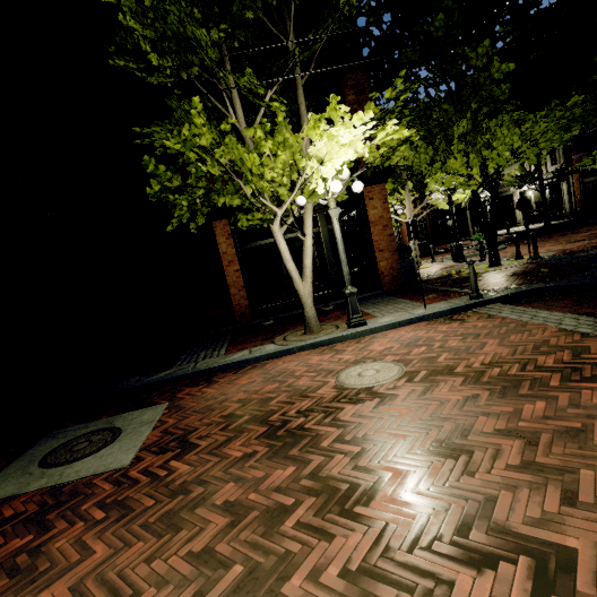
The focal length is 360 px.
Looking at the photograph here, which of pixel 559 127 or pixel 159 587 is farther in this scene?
pixel 559 127

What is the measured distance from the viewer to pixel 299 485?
3.10 m

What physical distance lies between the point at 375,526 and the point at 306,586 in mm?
624

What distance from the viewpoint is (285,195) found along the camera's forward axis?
7674mm

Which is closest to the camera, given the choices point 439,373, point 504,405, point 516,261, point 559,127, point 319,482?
point 319,482

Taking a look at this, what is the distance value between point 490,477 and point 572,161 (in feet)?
106

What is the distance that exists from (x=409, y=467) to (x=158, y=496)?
7.76 ft

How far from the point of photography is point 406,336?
276 inches

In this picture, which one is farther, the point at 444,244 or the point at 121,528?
the point at 444,244

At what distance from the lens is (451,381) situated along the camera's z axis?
4.55 meters

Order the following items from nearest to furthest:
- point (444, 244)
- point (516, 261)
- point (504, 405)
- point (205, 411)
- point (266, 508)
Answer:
point (266, 508) → point (504, 405) → point (205, 411) → point (516, 261) → point (444, 244)

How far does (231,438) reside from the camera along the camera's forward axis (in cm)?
429

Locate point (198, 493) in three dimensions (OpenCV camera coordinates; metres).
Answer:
(-0.94, 1.84, 3.29)

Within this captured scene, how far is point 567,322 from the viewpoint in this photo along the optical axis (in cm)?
576

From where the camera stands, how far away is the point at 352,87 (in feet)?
38.8

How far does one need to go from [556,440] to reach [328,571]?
216cm

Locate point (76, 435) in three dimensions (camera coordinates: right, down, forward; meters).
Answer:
(-3.51, 2.17, 5.48)

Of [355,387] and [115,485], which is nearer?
[115,485]

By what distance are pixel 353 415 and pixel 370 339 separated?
10.8 feet

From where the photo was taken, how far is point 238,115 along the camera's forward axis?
7.66 m

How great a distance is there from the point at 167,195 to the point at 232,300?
5.26m

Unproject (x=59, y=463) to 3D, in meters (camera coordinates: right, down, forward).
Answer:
(-3.19, 2.19, 4.61)

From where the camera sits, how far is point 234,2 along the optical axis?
6.43 m
